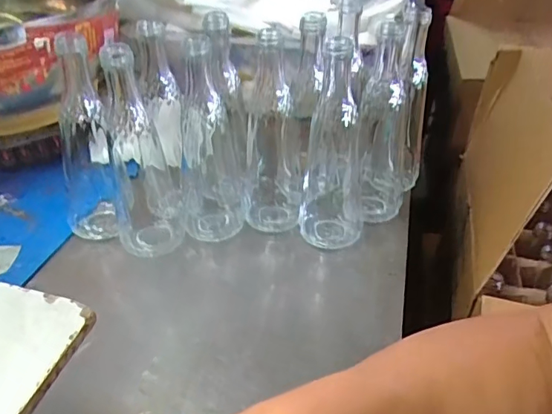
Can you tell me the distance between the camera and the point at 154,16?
2.451 feet

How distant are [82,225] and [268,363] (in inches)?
10.37

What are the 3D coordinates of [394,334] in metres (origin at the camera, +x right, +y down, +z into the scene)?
(0.106, 0.114, 0.445)

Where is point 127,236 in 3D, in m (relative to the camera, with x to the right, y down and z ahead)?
(-0.155, 0.031, 0.519)

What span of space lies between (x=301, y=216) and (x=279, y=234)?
32mm

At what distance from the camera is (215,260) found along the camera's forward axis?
51.7 cm

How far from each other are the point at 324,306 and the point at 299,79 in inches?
9.07

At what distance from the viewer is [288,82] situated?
52.6cm

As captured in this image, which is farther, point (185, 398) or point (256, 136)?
point (256, 136)

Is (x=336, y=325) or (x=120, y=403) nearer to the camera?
(x=120, y=403)

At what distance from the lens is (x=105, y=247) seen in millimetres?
542

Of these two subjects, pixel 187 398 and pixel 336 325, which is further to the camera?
pixel 336 325

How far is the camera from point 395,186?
62.8 centimetres

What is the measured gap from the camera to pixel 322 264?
51.7 centimetres

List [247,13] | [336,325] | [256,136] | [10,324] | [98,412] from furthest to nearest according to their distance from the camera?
1. [247,13]
2. [256,136]
3. [336,325]
4. [98,412]
5. [10,324]

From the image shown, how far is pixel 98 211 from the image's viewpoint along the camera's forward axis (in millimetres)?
555

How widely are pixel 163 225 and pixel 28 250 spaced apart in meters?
0.141

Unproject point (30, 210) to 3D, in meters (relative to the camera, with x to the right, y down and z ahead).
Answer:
(-0.290, 0.004, 0.588)

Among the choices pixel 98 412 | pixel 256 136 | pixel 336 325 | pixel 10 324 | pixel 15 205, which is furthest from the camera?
pixel 15 205

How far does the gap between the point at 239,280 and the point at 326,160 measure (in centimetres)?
15.5

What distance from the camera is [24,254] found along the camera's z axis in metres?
0.522

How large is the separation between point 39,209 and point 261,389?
1.171ft

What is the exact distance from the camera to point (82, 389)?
0.400 metres
